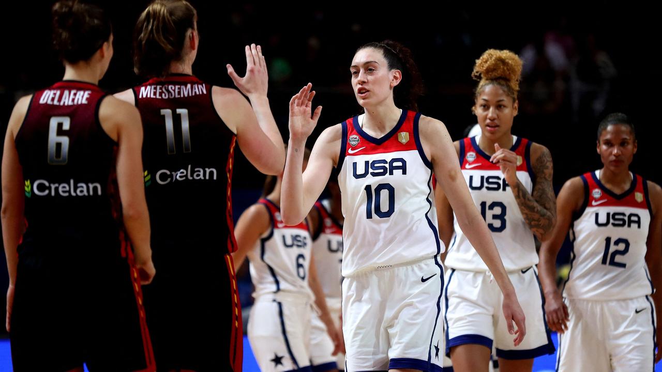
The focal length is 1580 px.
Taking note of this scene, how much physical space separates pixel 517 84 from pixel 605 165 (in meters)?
1.19

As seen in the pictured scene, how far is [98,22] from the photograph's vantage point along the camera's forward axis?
22.1ft

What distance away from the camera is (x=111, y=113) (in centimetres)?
657

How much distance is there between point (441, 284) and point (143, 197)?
2.23m

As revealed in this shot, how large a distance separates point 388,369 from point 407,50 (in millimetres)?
2117

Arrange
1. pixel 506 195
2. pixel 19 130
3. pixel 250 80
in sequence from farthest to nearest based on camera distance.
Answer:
pixel 506 195
pixel 250 80
pixel 19 130

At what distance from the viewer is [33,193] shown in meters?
6.63

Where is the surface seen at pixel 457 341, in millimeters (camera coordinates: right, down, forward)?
(803, 987, 10023)

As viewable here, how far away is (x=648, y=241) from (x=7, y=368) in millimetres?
6309

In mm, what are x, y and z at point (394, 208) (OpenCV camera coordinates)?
(335, 121, 8273)

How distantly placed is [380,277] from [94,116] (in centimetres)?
221

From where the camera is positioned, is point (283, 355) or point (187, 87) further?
point (283, 355)

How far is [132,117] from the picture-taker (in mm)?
6629

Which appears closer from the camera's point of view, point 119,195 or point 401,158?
point 119,195

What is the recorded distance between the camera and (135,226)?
6609 mm

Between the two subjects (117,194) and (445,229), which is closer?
(117,194)

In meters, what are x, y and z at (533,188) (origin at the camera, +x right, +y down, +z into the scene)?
(1.38, 0.02, 10.78)

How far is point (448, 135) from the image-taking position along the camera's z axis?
341 inches

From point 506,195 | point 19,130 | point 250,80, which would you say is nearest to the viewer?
point 19,130

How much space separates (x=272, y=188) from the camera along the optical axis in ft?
43.3

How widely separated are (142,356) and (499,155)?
154 inches

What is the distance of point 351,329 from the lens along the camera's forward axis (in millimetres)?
8234

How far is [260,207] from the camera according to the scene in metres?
12.6
